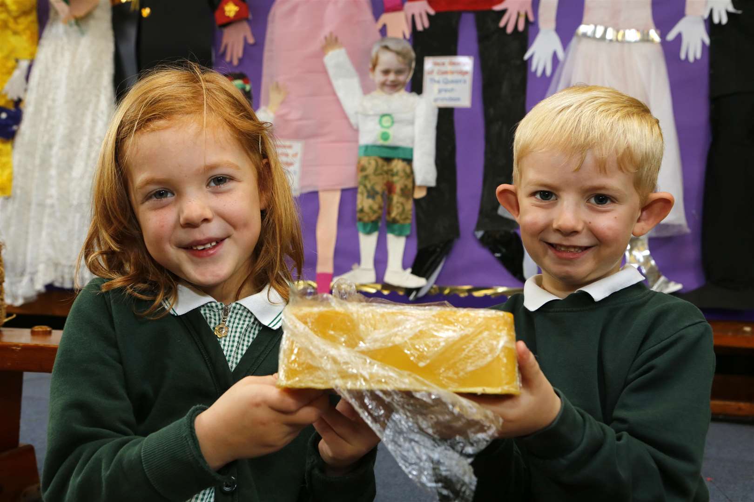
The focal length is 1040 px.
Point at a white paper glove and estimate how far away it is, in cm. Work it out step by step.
Location: (544, 51)
Endpoints: (537, 75), (553, 29)
Size in the image = √((553 − 537)² + (75 − 29)²) = 49 px
Actual size ≈ 10.3 cm
Depth = focal length × actual size / size in the image = 1040 × 10.3 / 49 = 218.6 cm
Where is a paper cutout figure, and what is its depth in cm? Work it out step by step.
Location: (386, 150)
Endpoints: (379, 41), (395, 285)
Size in the image = √((395 − 379)² + (285 − 41)²) = 245 px
Actual size ≈ 54.2 cm
Depth = focal length × actual size / size in the image = 1040 × 54.2 / 245 = 230.1 cm
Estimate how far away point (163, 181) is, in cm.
117.9
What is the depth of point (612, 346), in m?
1.17
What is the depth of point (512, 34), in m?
2.23
